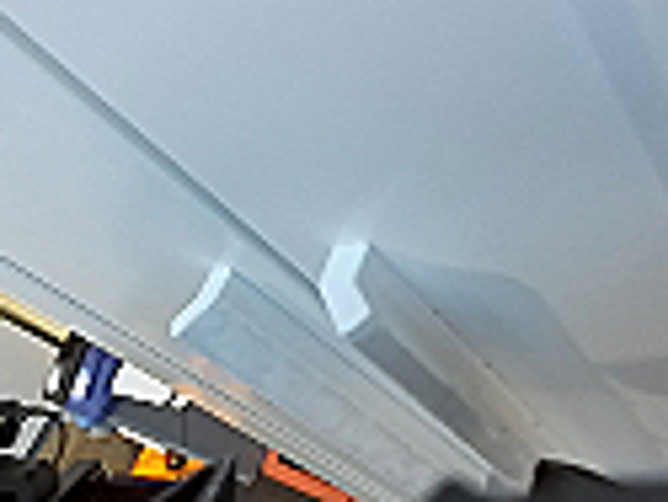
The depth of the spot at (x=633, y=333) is 0.117 meters.
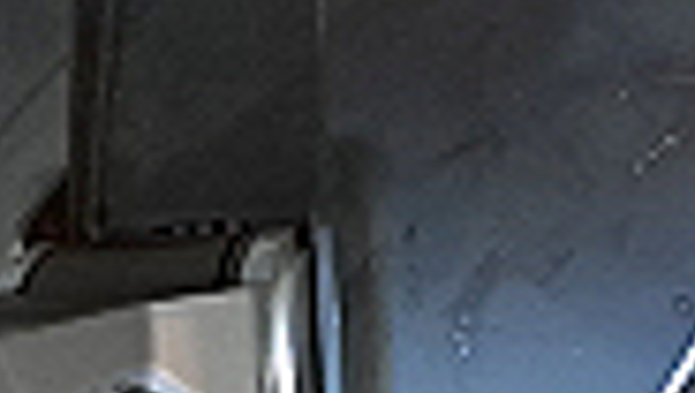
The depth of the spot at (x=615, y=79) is 0.391 meters.
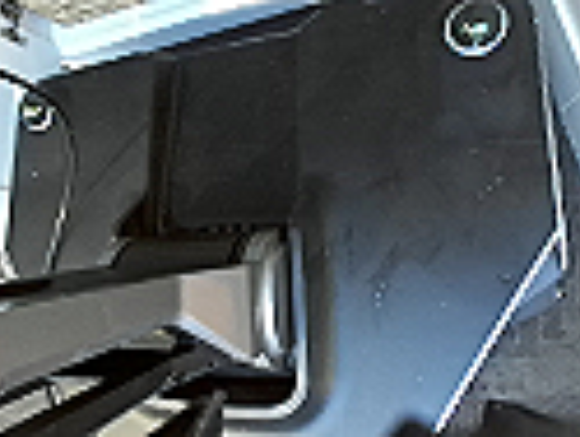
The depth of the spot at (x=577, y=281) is 0.580 meters.
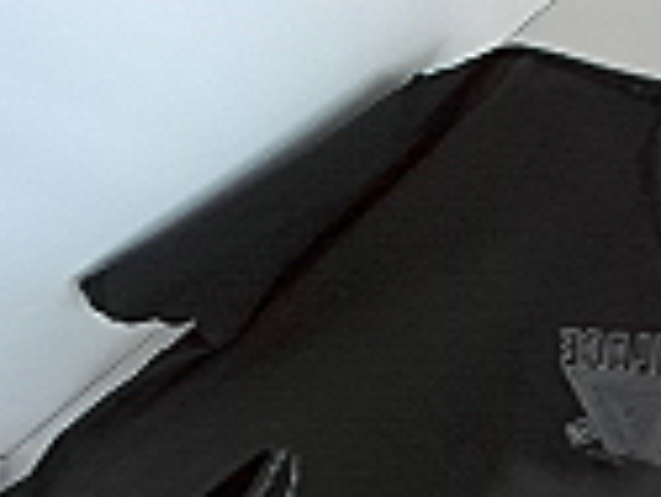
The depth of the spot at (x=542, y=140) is 0.269 meters.
